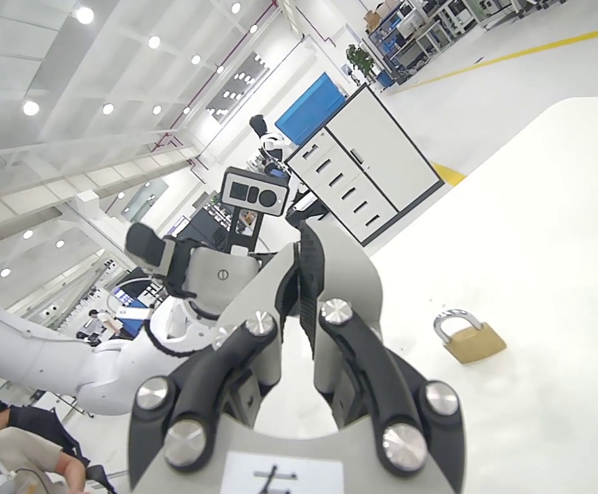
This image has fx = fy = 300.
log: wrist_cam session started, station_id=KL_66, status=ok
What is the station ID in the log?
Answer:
The station ID is KL_66.
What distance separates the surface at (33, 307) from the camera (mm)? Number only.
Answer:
5530
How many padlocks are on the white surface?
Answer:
There is one padlock on the white surface.
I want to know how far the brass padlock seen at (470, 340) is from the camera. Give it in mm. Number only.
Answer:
276
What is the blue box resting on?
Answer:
The white cabinet.
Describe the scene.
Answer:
A robot gripper with dark linkages and grey fingers reaches over a white surface where a small metal item lies. Behind it is a large bright workshop with a white cabinet, other robotic equipment, shelving and a potted plant. The view is tilted, and part of a person shows at the lower left.
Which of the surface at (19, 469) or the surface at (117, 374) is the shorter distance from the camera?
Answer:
surface at (117, 374)
